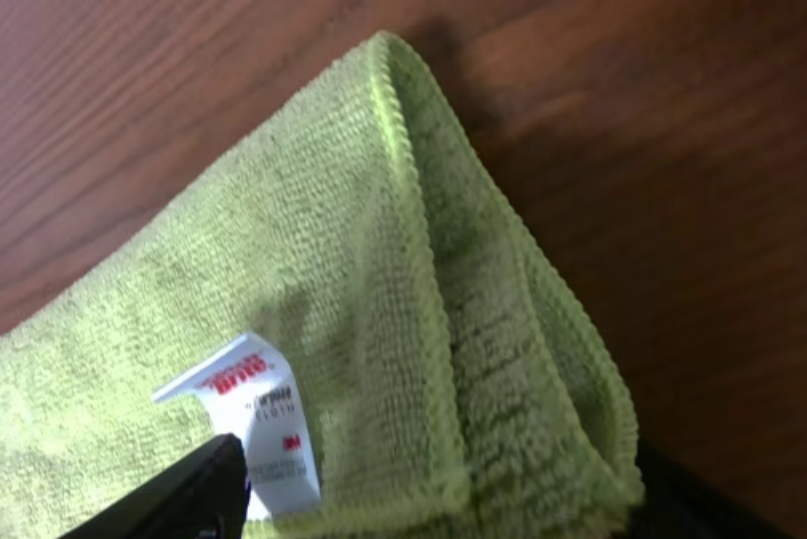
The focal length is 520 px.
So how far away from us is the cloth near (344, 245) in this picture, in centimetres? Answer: About 9.9 centimeters from the camera.
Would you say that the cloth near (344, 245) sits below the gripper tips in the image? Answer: No.
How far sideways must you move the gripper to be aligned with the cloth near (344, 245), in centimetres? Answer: My estimate is 1.4 centimeters left.
